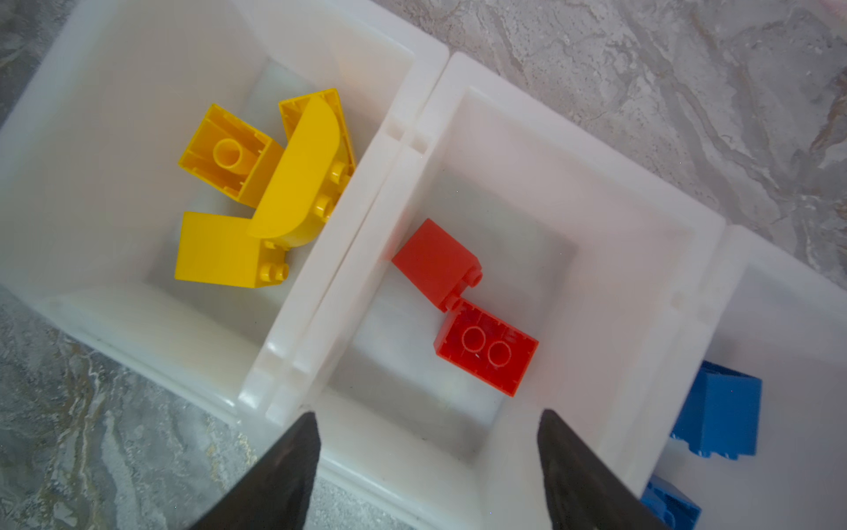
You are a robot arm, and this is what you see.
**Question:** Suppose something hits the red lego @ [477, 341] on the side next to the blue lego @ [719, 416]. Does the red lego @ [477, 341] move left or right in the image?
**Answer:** Left.

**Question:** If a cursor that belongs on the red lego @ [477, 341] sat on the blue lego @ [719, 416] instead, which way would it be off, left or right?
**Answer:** Right.

